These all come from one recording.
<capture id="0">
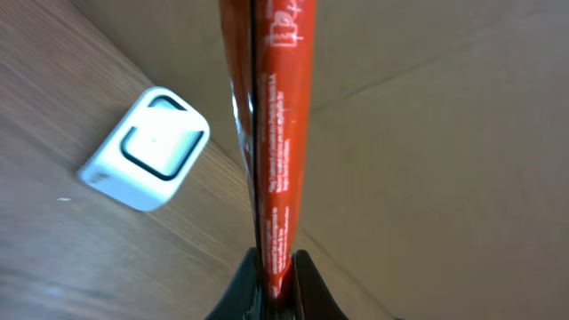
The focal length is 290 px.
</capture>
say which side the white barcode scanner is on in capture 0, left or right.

left

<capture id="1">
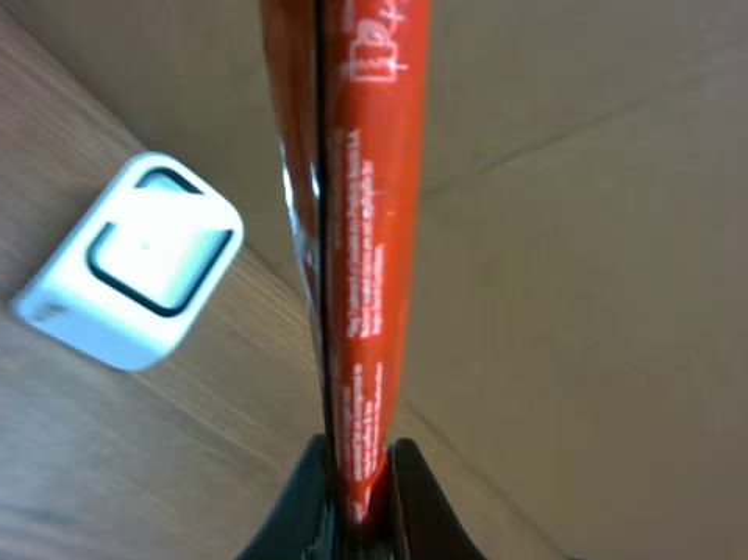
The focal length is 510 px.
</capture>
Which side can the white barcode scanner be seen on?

left

